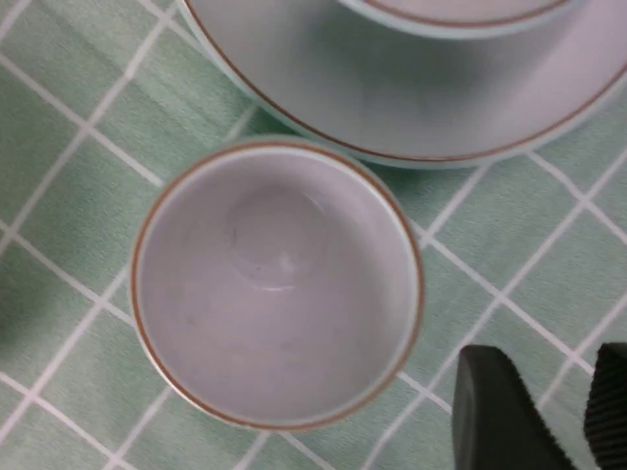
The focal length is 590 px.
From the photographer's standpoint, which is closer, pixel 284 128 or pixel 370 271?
pixel 370 271

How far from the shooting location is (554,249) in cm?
22.1

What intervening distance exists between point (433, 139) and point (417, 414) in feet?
0.352

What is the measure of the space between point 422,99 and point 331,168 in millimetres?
78

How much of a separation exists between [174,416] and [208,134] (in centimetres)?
10.6

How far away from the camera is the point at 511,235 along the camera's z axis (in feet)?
0.720

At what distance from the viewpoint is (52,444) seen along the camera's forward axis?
223 mm

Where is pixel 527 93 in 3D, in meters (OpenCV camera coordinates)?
(0.073, -0.048, 0.201)

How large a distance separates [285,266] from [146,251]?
0.080 metres

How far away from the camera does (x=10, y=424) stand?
22.1 cm

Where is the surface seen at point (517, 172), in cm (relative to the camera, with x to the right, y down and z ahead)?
(7.5, -2.3, 21.6)

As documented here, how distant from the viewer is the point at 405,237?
5.58 inches

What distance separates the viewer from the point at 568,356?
229 mm

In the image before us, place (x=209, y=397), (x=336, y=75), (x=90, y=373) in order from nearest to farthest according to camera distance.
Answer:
(x=209, y=397) < (x=336, y=75) < (x=90, y=373)

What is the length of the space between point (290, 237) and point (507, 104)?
88 millimetres

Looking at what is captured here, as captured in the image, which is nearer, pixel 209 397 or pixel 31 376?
pixel 209 397

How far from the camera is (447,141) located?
19.7cm

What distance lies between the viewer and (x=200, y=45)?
0.658 ft

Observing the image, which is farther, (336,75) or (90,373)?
(90,373)

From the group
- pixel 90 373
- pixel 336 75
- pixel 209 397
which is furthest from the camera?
pixel 90 373

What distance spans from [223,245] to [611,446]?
14.2 centimetres

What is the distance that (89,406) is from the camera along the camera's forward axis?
22.1 cm

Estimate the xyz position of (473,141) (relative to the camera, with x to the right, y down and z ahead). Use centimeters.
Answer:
(5.3, -3.1, 19.7)
